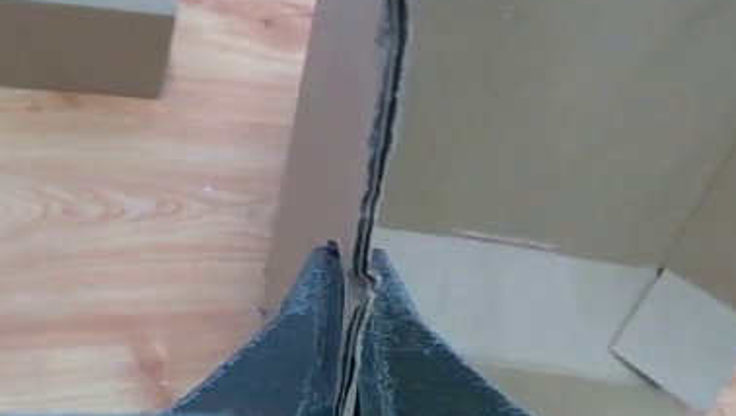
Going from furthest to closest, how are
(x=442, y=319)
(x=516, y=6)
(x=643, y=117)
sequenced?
1. (x=442, y=319)
2. (x=643, y=117)
3. (x=516, y=6)

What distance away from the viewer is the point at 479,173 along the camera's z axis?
0.432 meters

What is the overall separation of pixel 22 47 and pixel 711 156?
0.353 m

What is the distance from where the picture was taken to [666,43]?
37.8cm

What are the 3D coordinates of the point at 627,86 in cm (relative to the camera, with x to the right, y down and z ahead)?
(12.3, -5.8, 39.6)

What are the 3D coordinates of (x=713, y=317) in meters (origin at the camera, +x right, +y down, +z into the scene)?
(0.181, 0.057, 0.446)

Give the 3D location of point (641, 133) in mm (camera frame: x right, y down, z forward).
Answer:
(133, -37, 410)

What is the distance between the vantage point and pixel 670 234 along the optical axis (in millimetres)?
447

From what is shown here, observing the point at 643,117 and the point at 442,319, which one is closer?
the point at 643,117

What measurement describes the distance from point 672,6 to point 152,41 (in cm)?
26.3

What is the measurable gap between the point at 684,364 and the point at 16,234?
34.2cm

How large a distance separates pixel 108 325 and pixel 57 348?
0.94 inches

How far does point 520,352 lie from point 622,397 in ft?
0.190

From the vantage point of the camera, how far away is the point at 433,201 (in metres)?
0.440

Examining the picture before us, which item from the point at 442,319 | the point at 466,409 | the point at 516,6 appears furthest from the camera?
the point at 442,319

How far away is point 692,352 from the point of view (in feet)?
1.464

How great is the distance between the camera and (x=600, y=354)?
45.3cm

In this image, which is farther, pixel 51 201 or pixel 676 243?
pixel 676 243

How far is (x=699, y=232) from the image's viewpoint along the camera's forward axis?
0.437 m

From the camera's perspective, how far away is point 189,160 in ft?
1.499

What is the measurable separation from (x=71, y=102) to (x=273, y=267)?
15.9 centimetres

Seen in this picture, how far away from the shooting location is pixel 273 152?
48.4cm
